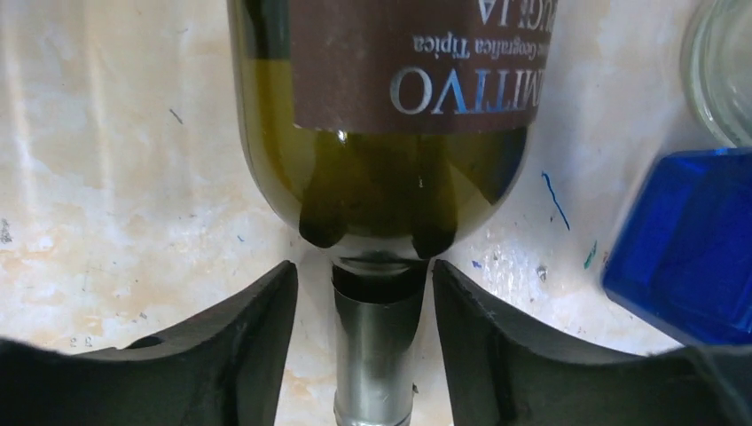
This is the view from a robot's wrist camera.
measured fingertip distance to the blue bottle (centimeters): 10.2
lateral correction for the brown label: right
